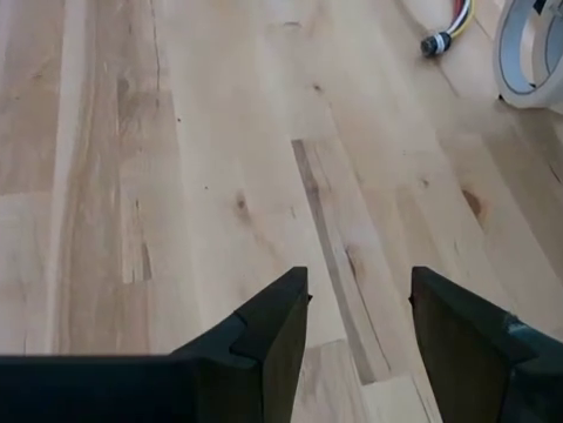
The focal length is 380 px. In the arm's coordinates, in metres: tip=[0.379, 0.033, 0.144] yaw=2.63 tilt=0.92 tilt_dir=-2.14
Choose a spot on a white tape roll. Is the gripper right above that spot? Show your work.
White tape roll: at (550, 94)
Where the gripper would land: (321, 369)
Offset right in the image ≈ 0.166 m
Offset up in the image ≈ 0.185 m
Image right, in the arm's axes = (cos(yaw), sin(yaw)) = (cos(2.63), sin(2.63)) = (-0.872, 0.490)
Image up, in the arm's axes = (-sin(yaw), cos(yaw)) = (-0.490, -0.872)
Move = offset right × image right + offset up × image up = 0.166 × (-0.872, 0.490) + 0.185 × (-0.490, -0.872) = (-0.235, -0.080) m
New position = tip + move = (0.379, 0.033) + (-0.235, -0.080) = (0.144, -0.047) m
Distance to move = √((-0.235)² + (-0.080)²) = 0.248 m
Lined up (within 0.02 m)? 0.248 ≥ 0.02, so no
